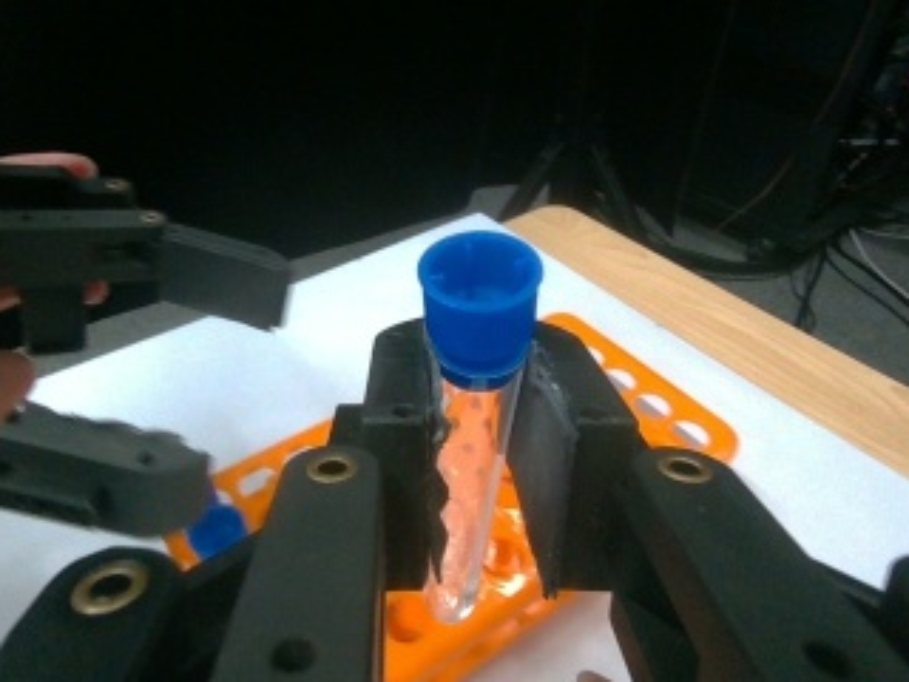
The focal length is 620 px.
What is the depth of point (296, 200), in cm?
122.4
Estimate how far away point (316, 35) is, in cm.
108.3
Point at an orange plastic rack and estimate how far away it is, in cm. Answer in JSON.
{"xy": [436, 652], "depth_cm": 21.8}
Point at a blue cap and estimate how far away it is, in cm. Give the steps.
Pixel: (481, 265)
Edges: (480, 231), (480, 387)
Size in pixels = 387 - 231 = 156 px
True size ~ 1.9 cm
Depth = focal length * true size / size in pixels = 620 * 1.9 / 156 = 7.6 cm
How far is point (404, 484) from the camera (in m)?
0.077
